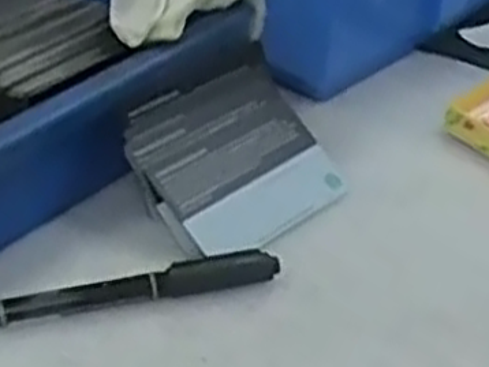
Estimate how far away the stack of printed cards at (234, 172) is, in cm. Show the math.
Edges: (174, 93), (268, 244)
Actual size ≈ 7.9 cm
Apparent size = √((268 - 174)² + (244 - 93)²) = 178 px
Focal length ≈ 990 px
Distance = focal length × actual size / apparent size = 990 × 7.9 / 178 = 43.9 cm
